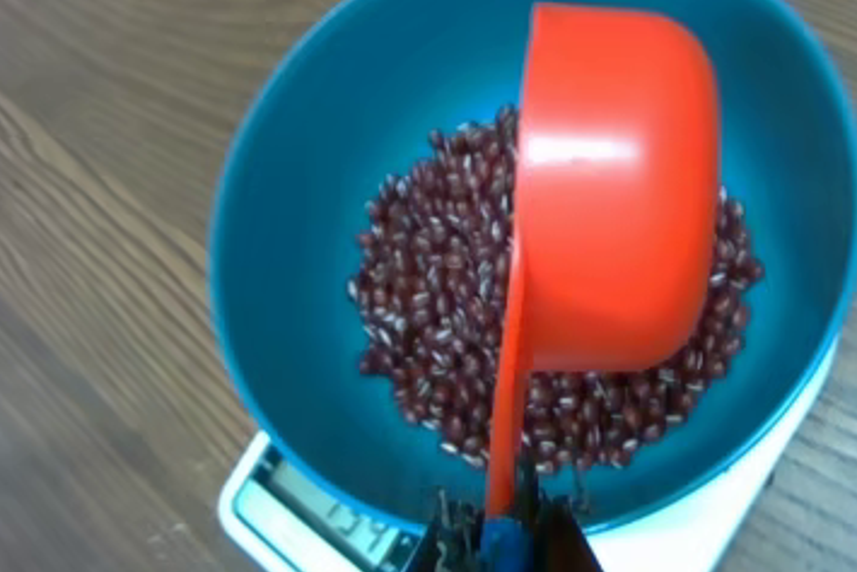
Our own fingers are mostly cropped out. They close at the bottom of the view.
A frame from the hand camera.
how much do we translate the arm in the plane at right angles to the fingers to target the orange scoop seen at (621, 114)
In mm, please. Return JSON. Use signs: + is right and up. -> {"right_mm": 13, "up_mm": 44}
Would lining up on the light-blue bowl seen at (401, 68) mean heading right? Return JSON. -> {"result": false}
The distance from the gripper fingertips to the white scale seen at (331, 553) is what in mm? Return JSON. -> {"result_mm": 189}
